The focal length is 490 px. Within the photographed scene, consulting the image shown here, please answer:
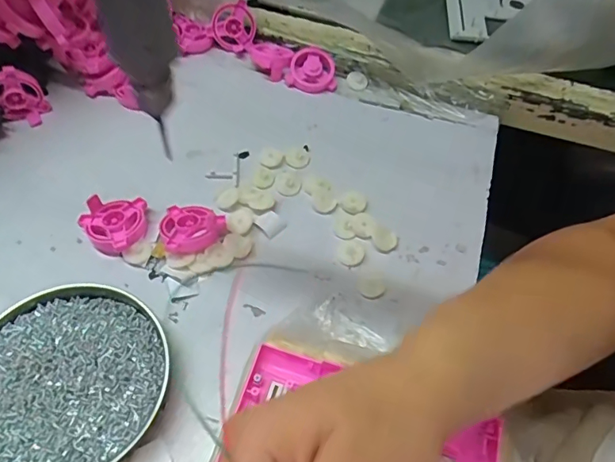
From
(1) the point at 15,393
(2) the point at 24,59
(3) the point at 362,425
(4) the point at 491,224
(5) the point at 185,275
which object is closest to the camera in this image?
(3) the point at 362,425

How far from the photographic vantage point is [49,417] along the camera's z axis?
1.070ft

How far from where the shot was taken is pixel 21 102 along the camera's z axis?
0.476 m

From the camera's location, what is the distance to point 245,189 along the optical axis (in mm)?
454

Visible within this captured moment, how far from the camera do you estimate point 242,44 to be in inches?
22.31

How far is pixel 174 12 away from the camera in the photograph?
1.864 feet

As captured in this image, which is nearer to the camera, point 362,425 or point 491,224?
point 362,425

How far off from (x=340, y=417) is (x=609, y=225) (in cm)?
26.7

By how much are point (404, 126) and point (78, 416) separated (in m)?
0.399

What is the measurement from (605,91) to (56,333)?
59.9cm

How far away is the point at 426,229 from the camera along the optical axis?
0.450 meters

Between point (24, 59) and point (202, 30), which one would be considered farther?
point (202, 30)

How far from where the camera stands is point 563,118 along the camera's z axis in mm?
552

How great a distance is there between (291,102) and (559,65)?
0.993ft

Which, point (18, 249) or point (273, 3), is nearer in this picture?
point (18, 249)

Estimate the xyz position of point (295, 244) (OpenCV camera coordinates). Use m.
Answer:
(-0.011, 0.011, 0.432)

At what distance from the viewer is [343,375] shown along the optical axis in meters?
0.190

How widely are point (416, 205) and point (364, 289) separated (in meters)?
0.112

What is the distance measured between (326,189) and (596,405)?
30.2cm

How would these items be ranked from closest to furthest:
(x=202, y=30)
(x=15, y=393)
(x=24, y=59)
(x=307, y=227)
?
(x=15, y=393) → (x=307, y=227) → (x=24, y=59) → (x=202, y=30)

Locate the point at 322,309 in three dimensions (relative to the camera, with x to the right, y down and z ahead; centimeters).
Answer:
(1.2, 6.3, 39.5)

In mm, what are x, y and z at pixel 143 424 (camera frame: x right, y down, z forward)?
(-109, 128, 325)

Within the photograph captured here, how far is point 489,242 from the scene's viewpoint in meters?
1.072
